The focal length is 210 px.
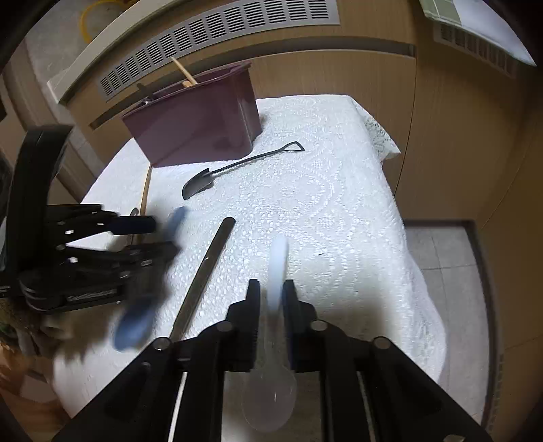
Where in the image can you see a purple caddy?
[196,119]

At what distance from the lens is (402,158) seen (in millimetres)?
423

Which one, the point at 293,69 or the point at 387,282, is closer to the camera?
the point at 387,282

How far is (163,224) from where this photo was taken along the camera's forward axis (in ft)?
0.678

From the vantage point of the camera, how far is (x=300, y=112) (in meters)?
0.294

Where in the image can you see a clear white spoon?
(269, 398)

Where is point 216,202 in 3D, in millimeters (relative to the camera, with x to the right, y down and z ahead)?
(-55, -29, 207)

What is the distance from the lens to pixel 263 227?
176 mm

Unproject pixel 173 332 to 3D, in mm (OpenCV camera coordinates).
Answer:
(-74, 78, 134)

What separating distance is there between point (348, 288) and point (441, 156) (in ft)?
1.695

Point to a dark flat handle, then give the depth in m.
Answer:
(206, 269), 0.160 m

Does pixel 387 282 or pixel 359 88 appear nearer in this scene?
pixel 387 282

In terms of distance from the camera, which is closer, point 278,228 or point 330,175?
point 278,228

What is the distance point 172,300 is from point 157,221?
4.01 inches

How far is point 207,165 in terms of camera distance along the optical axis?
254 mm

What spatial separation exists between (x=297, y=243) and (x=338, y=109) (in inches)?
9.89

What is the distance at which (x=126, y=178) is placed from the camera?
0.999 ft

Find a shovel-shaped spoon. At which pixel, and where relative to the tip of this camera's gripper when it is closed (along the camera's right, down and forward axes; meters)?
[199, 183], offset (-0.084, -0.091, 0.098)

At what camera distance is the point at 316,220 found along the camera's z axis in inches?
6.62

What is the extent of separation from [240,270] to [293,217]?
6.3 centimetres

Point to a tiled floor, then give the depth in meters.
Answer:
(448,255), 0.577 meters

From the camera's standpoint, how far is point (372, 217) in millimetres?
158

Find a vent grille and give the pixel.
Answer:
(220, 37)
